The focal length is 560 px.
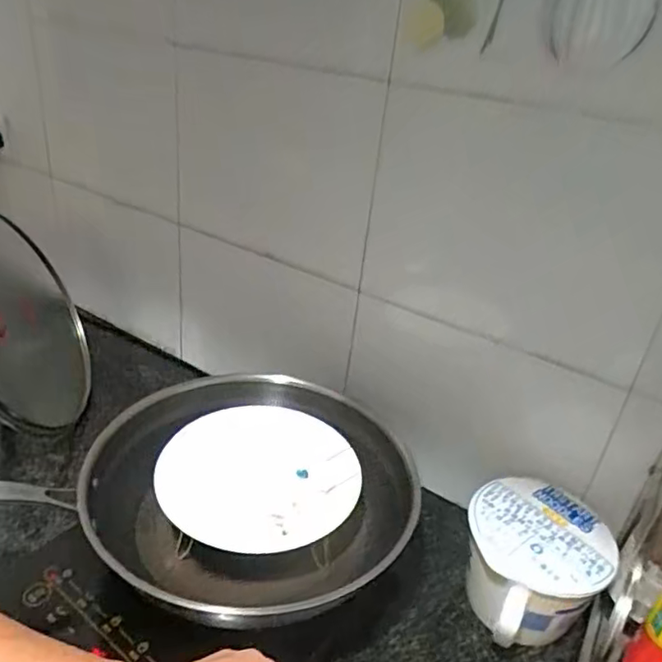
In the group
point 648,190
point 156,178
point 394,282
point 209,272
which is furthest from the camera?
point 394,282

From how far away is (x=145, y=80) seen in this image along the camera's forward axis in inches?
24.69

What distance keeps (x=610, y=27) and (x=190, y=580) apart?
65.2 cm

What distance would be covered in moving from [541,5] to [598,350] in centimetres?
64.9

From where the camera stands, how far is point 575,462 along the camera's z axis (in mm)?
672

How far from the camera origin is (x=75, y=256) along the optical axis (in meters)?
1.189

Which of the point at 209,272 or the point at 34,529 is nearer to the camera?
the point at 34,529

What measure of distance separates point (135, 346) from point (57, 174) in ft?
1.147

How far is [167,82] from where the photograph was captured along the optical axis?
577 millimetres

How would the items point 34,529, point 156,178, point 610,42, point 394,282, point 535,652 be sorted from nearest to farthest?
point 610,42
point 535,652
point 34,529
point 156,178
point 394,282

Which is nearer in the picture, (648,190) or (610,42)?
(610,42)

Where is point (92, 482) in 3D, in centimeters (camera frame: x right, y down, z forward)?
(-23.0, 14.6, 54.4)

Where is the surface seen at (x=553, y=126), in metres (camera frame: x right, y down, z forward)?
(0.284, -0.261, 0.720)

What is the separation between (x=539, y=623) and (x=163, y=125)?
670 mm

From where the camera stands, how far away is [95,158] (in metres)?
0.916

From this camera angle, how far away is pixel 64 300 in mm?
930

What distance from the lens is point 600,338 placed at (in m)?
1.040

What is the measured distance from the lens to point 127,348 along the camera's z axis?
1029mm

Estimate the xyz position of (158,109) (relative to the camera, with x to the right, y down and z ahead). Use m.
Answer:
(-0.188, -0.242, 0.618)

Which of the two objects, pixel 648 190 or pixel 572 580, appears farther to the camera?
pixel 648 190

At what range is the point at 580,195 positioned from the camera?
0.862 m

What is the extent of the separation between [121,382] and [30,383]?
0.448 ft

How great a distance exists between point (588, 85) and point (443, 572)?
0.566 meters
